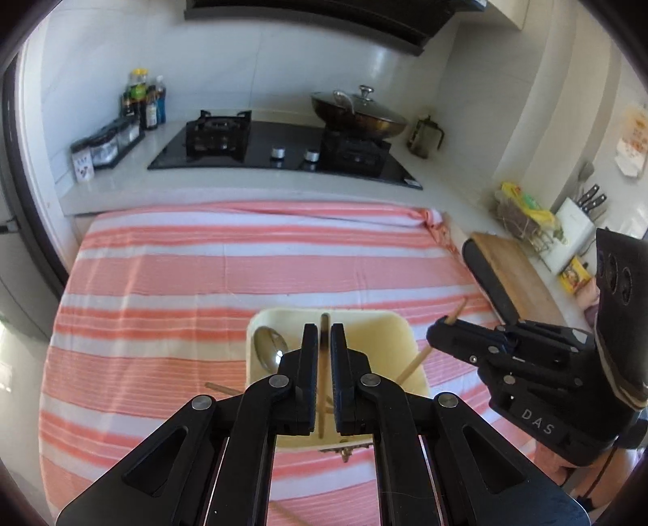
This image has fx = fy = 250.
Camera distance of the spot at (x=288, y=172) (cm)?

About 55.5cm from the camera.

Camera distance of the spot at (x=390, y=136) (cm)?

About 66.2cm from the camera.

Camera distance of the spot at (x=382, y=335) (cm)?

About 25.5cm from the camera.

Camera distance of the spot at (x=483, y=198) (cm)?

About 72.1cm from the camera.

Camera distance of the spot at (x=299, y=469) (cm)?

About 21.8cm from the camera.

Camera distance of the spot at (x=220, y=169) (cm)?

About 51.1cm from the camera.

